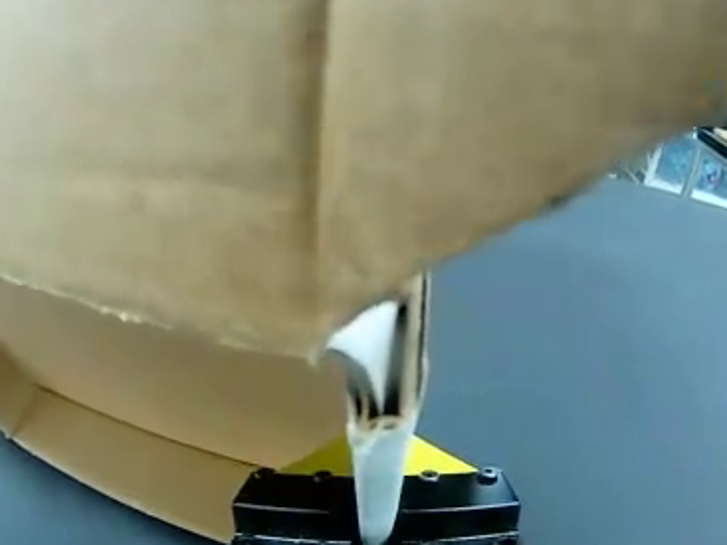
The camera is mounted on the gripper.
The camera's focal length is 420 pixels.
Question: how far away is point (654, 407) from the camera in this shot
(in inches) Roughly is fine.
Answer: Depth: 7 inches.

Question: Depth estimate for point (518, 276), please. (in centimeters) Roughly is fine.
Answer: I'd estimate 28 centimeters.

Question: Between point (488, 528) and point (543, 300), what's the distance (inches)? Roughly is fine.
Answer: It's about 8 inches.

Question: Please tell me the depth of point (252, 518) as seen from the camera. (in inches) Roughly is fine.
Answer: 3 inches from the camera.

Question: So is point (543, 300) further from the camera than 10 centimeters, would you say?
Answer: Yes.

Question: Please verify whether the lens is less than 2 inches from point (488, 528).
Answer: No.

